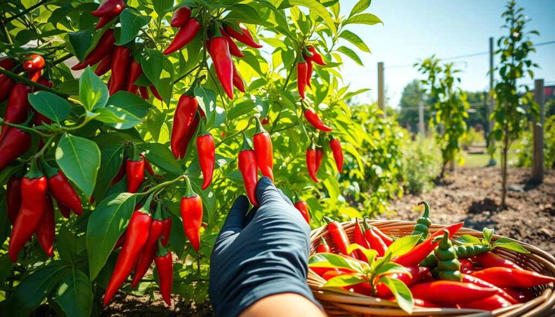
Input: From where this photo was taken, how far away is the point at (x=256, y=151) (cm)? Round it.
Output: Its depth is about 65 cm.
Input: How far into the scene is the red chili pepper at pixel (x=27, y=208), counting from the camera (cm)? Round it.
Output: Somewhere near 51 cm.
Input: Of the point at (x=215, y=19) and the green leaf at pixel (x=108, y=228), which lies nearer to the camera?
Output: Should be the green leaf at pixel (x=108, y=228).
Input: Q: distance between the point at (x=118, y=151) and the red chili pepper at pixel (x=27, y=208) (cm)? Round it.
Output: About 12 cm, straight-line.
